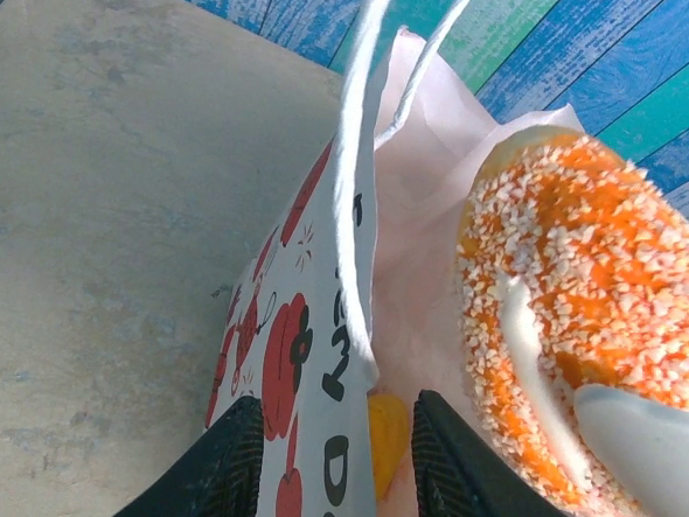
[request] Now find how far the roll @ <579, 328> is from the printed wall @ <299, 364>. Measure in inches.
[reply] Roughly 3.4 inches.
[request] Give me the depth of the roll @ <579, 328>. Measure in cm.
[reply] It's about 9.5 centimeters away.
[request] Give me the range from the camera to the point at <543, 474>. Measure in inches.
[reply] 4.2 inches, roughly.
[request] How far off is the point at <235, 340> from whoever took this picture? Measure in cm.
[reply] Looks like 26.4 centimeters.
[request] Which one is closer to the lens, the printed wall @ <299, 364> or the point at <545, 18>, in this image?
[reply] The nearer one is the printed wall @ <299, 364>.
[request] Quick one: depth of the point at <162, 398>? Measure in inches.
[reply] Roughly 12.6 inches.
